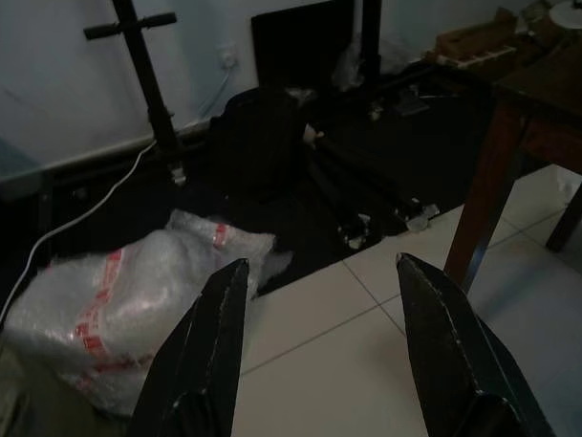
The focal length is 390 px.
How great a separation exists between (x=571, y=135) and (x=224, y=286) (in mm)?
540

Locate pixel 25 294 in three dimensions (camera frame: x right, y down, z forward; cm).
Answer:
(-60.5, 17.2, 88.9)

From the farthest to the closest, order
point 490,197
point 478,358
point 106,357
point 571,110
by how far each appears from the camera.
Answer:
point 106,357, point 490,197, point 571,110, point 478,358

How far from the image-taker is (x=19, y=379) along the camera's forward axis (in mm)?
638

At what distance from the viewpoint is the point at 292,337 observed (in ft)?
3.369

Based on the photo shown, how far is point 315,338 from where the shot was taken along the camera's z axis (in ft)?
3.335

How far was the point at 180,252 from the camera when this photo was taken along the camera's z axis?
902 mm

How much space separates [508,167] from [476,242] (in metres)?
0.150

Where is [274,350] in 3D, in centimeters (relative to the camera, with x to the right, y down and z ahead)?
(-4.1, 33.8, 100.0)

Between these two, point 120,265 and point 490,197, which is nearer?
point 490,197

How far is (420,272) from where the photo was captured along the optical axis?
0.321ft

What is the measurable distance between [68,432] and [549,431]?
0.883 metres

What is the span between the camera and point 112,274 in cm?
93.0

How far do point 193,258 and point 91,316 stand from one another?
0.245m

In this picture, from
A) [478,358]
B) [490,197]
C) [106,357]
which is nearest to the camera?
[478,358]

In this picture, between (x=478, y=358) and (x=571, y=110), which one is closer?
(x=478, y=358)

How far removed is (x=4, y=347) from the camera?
685mm

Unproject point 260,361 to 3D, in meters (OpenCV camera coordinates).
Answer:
(-0.077, 0.361, 0.982)

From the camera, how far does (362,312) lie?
1066mm

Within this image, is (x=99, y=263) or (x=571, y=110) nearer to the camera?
(x=571, y=110)

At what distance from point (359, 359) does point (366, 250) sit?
0.369 m

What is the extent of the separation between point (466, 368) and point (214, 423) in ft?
0.157

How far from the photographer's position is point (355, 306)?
108.1 cm
